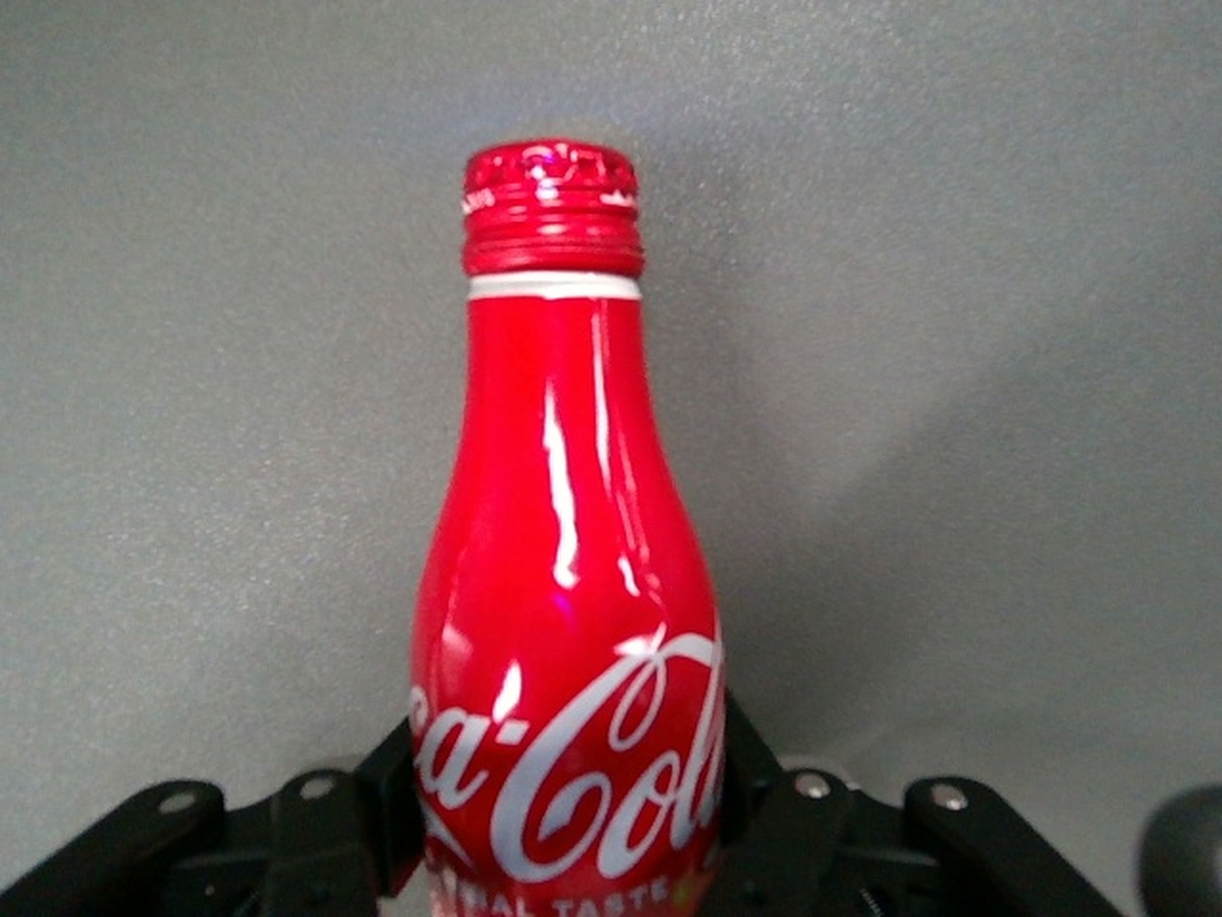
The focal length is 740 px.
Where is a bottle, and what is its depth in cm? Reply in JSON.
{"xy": [566, 702], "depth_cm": 10.0}
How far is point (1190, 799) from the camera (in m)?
0.15
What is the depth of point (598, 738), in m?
0.10
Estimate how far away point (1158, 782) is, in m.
0.15
